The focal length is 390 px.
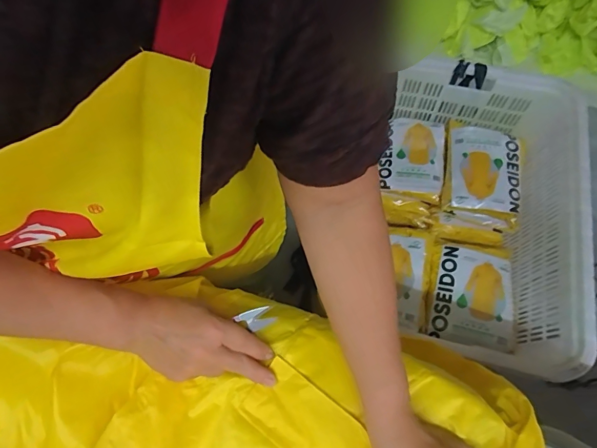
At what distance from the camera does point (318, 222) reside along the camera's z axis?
1.137 feet

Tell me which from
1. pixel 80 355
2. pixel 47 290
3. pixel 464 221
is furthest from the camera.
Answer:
pixel 464 221

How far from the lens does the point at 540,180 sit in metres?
1.080

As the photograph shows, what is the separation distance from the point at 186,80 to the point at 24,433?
1.262ft

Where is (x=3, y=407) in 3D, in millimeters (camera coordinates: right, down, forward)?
(-287, 178, 374)

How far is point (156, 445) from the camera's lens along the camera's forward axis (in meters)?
0.347

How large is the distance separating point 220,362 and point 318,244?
5.64 inches

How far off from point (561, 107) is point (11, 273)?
1.220m

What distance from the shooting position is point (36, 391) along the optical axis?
374 mm

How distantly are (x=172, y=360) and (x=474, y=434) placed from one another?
0.293 m

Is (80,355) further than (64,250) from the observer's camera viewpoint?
Yes

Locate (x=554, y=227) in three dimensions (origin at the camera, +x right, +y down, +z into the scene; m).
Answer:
(0.667, 0.009, 1.005)

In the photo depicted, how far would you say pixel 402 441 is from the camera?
0.312 m

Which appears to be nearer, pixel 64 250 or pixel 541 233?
pixel 64 250

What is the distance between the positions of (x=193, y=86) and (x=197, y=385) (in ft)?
1.001

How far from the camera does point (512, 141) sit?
3.851 ft

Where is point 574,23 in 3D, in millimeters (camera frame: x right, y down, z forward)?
(1014, -737, 1415)

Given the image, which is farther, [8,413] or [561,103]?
[561,103]

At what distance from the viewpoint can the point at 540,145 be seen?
1.095 meters

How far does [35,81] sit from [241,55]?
9.6cm

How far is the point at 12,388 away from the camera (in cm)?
37.6

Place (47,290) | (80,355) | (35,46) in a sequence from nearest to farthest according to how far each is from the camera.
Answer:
(35,46)
(47,290)
(80,355)

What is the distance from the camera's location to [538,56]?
156.0 centimetres
